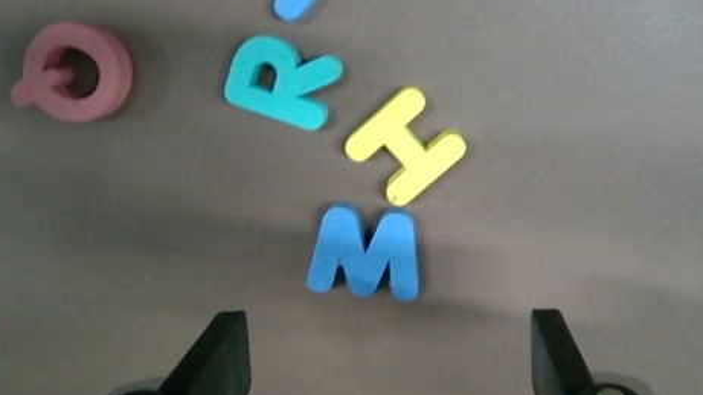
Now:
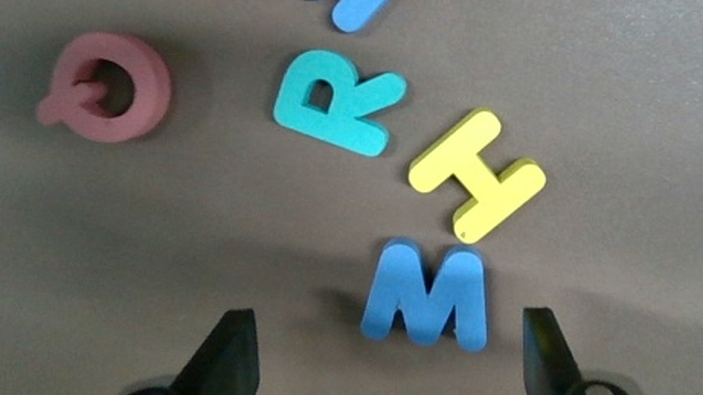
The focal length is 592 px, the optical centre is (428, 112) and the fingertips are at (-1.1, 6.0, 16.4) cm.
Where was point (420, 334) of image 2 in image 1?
[359, 287]
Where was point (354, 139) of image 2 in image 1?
[297, 115]
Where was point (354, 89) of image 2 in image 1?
[296, 70]
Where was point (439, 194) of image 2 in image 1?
[374, 162]
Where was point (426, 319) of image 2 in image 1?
[364, 273]
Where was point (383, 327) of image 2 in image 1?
[326, 281]
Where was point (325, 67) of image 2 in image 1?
[269, 52]
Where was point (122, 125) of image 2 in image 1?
[89, 106]
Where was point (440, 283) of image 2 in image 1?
[376, 242]
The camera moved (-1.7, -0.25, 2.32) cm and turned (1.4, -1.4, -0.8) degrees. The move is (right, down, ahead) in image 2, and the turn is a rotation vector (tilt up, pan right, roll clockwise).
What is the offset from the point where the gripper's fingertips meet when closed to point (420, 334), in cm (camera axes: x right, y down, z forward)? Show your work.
In image 1: (359, 287)
Lens distortion: small
With the camera's turn undone = (359, 287) rotated by (-1.4, 1.4, 0.8) degrees = (371, 301)
Disparity in x = 371 − 420 = -49 px
Pixels from centre = 371 − 428 = -57 px
Depth = (focal length × move right − pixels from centre × move ahead) / disparity = (592 × (-1.7) − (-57) × 2.32) / (-49) = (-1006.4 − (-132.24)) / (-49) = -874.16 / (-49) = 17.8 cm
Right of the camera = (x − centre x) × depth / focal length = (420 − 428) × 17.8 / 592 = -0.2 cm
Down from the camera = (y − centre y) × depth / focal length = (334 − 112) × 17.8 / 592 = 6.7 cm
Offset = (right, down, depth) − fingertips = (-0.2, 6.7, 17.8) − (-1.1, 6.0, 16.4) = (0.9, 0.7, 1.4) cm
Would closing now pinch that exact spot? maybe
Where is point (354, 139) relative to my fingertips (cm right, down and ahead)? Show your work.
In image 1: (297, 115)
Lens distortion: small
With the camera's turn undone = (297, 115) rotated by (-1.4, 1.4, 0.8) degrees = (312, 128)
Disparity in x = 312 − 354 = -42 px
Pixels from centre = 312 − 428 = -116 px
Depth = (focal length × move right − pixels from centre × move ahead) / disparity = (592 × (-1.7) − (-116) × 2.32) / (-42) = (-1006.4 − (-269.12)) / (-42) = -737.28 / (-42) = 17.6 cm
Right of the camera = (x − centre x) × depth / focal length = (354 − 428) × 17.6 / 592 = -2.2 cm
Down from the camera = (y − centre y) × depth / focal length = (139 − 112) × 17.6 / 592 = 0.8 cm
Offset = (right, down, depth) − fingertips = (-2.2, 0.8, 17.6) − (-1.1, 6.0, 16.4) = (-1.1, -5.2, 1.2) cm
Would closing now pinch that exact spot? no
